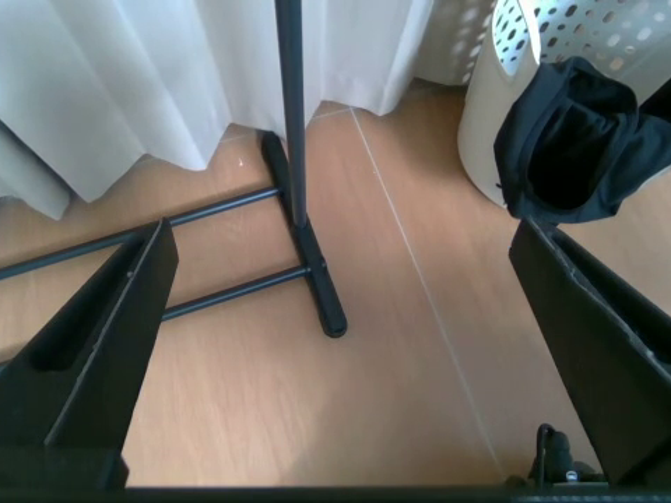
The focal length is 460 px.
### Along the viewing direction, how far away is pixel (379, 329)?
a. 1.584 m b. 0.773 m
b

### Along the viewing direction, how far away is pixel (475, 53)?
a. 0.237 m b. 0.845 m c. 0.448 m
b

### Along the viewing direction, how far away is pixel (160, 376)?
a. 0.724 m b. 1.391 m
a

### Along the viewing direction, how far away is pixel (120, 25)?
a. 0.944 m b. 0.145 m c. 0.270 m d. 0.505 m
d

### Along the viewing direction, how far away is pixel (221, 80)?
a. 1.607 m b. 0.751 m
b

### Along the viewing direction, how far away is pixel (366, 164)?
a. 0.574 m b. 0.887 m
b

